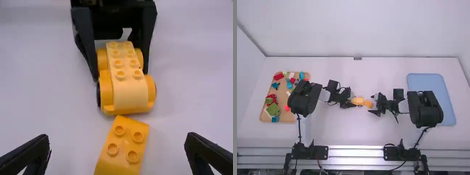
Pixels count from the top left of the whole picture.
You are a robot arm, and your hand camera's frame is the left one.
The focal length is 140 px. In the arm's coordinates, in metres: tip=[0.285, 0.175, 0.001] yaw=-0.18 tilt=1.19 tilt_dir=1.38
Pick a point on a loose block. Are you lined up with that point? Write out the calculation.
Loose block: pixel (122, 146)
Spot straight below the gripper: (117, 154)
Error right in the picture ~ 0.004 m
Error up in the picture ~ 0.006 m
Picture right, in the arm's axes = (cos(yaw), sin(yaw)) = (cos(-0.18), sin(-0.18)) = (0.984, -0.179)
Picture up, in the arm's axes = (-sin(yaw), cos(yaw)) = (0.179, 0.984)
Move = error right * picture right + error up * picture up = 0.004 * (0.984, -0.179) + 0.006 * (0.179, 0.984) = (0.005, 0.005) m
Target = tip + move = (0.285, 0.175) + (0.005, 0.005) = (0.290, 0.180) m
Length of the move = sqrt(0.005**2 + 0.005**2) = 0.007 m
Lined up (within 0.02 m)? 0.007 < 0.02, so yes
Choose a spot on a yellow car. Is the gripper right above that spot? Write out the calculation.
Yellow car: pixel (129, 101)
Spot straight below the gripper: (117, 154)
Error right in the picture ~ 0.011 m
Error up in the picture ~ 0.045 m
Picture right, in the arm's axes = (cos(yaw), sin(yaw)) = (cos(-0.18), sin(-0.18)) = (0.984, -0.179)
Picture up, in the arm's axes = (-sin(yaw), cos(yaw)) = (0.179, 0.984)
Move = error right * picture right + error up * picture up = 0.011 * (0.984, -0.179) + 0.045 * (0.179, 0.984) = (0.019, 0.042) m
Target = tip + move = (0.285, 0.175) + (0.019, 0.042) = (0.304, 0.217) m
Length of the move = sqrt(0.019**2 + 0.042**2) = 0.046 m
Lined up (within 0.02 m)? 0.046 >= 0.02, so no
